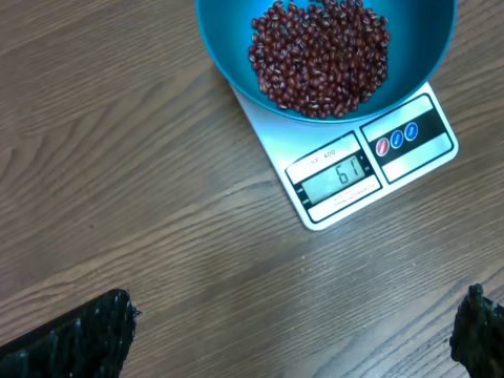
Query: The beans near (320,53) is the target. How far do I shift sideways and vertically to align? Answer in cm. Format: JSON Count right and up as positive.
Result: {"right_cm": 1.6, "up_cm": 5.1}
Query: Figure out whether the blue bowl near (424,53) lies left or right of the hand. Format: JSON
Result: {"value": "right"}
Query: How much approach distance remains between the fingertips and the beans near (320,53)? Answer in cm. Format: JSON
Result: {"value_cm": 22.3}
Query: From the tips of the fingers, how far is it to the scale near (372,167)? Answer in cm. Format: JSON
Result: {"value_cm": 21.3}
